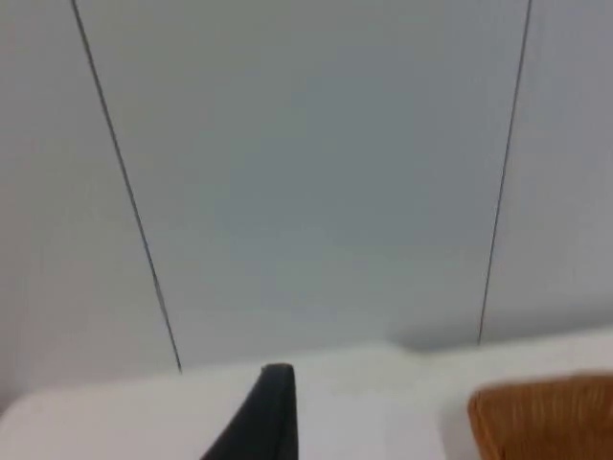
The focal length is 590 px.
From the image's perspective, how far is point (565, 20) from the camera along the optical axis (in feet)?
1.859

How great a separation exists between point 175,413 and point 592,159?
22.25 inches

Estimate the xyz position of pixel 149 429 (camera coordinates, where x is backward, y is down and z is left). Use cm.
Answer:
(-68.8, 22.0, 18.6)

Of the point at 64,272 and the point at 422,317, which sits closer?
the point at 64,272

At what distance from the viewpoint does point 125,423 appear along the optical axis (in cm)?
69.7

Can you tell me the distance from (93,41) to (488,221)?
1.527 ft

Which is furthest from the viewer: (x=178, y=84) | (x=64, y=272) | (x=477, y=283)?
(x=477, y=283)

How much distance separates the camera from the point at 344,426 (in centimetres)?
68.0

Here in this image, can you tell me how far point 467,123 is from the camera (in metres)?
0.619

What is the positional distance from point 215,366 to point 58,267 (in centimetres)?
23.5

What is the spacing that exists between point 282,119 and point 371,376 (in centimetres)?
34.7

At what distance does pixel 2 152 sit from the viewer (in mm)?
555

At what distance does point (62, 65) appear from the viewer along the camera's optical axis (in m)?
0.519

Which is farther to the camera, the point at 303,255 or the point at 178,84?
the point at 303,255

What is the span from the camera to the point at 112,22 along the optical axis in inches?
19.90

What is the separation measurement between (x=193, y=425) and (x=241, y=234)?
0.764 feet

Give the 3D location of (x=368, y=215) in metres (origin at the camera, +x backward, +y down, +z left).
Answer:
(-0.670, -0.029, -0.066)

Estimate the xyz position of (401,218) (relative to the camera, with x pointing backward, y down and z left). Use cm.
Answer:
(-68.0, -2.6, -10.6)

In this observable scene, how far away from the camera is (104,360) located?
2.391ft

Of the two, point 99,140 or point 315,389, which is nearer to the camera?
point 99,140

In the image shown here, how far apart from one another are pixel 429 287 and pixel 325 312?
0.450 feet

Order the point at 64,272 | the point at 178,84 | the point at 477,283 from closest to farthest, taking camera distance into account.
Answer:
the point at 178,84, the point at 64,272, the point at 477,283

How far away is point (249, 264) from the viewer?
2.239 ft
